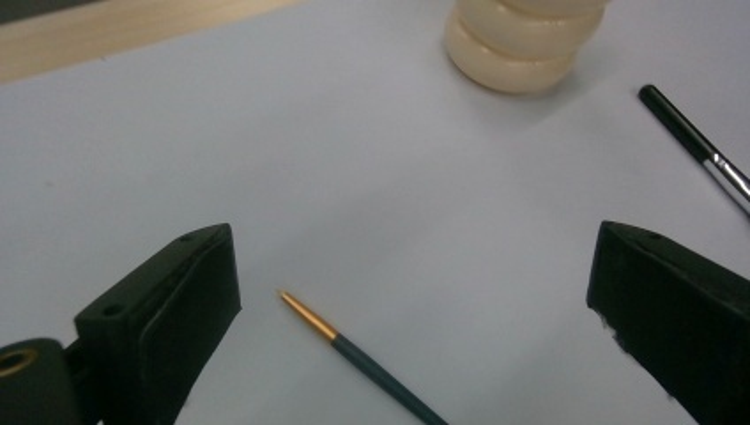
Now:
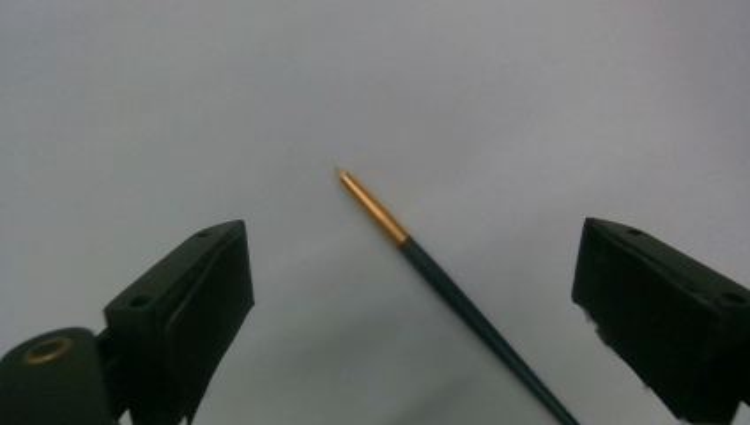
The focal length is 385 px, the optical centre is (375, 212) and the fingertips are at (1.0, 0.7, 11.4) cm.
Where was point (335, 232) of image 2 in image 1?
[278, 341]
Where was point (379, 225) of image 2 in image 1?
[313, 329]
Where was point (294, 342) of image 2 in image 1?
out of view
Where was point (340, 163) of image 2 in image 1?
[281, 286]
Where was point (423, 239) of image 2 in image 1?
[351, 335]
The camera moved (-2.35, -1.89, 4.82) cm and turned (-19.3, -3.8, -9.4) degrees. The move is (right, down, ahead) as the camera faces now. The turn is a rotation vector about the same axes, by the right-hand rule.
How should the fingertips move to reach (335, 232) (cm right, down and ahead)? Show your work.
In image 1: (278, 341)
Lens distortion: small
Corrected for the turn = (278, 341) rotated by (19.3, 3.8, 9.4) degrees = (300, 192)
Disparity in y = 192 - 232 = -40 px
Pixels from centre = 192 - 212 = -20 px
Depth = (focal length * move down - pixels from centre * move ahead) / disparity = (385 * (-1.89) - (-20) * 4.82) / (-40) = (-727.65 - (-96.4)) / (-40) = -631.25 / (-40) = 15.8 cm
Right of the camera = (x - centre x) * depth / focal length = (335 - 375) * 15.8 / 385 = -1.6 cm
Down from the camera = (y - centre y) * depth / focal length = (232 - 212) * 15.8 / 385 = 0.8 cm
Offset = (right, down, depth) - fingertips = (-1.6, 0.8, 15.8) - (1.0, 0.7, 11.4) = (-2.6, 0.1, 4.4) cm
If I closed now, would that point be between the fingertips? no
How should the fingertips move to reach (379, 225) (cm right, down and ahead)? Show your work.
In image 1: (313, 329)
Lens distortion: small
Corrected for the turn = (313, 329) rotated by (19.3, 3.8, 9.4) degrees = (334, 187)
Disparity in x = 334 - 379 = -45 px
Pixels from centre = 334 - 375 = -41 px
Depth = (focal length * move right - pixels from centre * move ahead) / disparity = (385 * (-2.35) - (-41) * 4.82) / (-45) = (-904.75 - (-197.62)) / (-45) = -707.13 / (-45) = 15.7 cm
Right of the camera = (x - centre x) * depth / focal length = (379 - 375) * 15.7 / 385 = 0.2 cm
Down from the camera = (y - centre y) * depth / focal length = (225 - 212) * 15.7 / 385 = 0.5 cm
Offset = (right, down, depth) - fingertips = (0.2, 0.5, 15.7) - (1.0, 0.7, 11.4) = (-0.8, -0.2, 4.3) cm
If I closed now, would that point be between the fingertips? no
